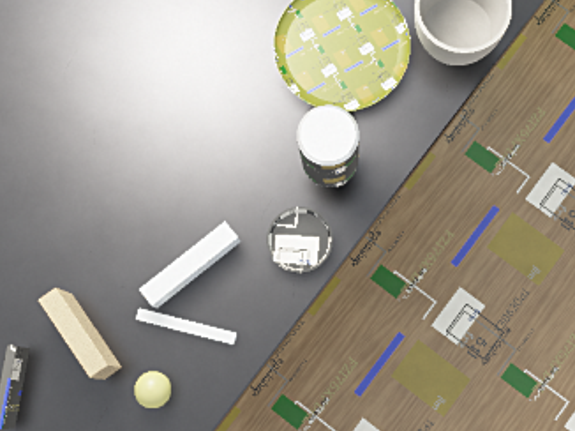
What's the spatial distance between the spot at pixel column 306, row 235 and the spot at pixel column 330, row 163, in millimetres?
134 mm.
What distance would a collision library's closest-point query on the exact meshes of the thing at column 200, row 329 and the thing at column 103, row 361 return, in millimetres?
44 mm.
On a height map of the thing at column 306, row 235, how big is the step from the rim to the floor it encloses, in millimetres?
9 mm.
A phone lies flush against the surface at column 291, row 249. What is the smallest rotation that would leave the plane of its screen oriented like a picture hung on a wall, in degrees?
90°.
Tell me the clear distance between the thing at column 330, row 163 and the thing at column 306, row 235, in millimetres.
30 mm.
